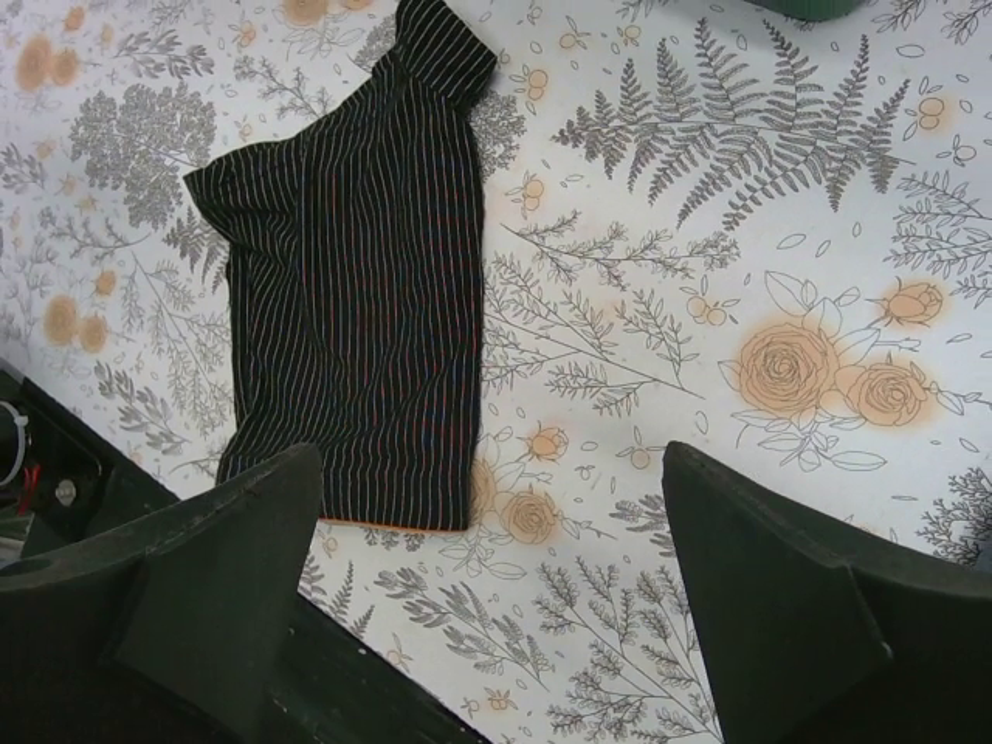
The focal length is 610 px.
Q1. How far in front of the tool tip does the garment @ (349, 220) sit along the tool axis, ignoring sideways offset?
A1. Approximately 21 cm.

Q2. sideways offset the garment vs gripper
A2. Close to 8 cm to the left.

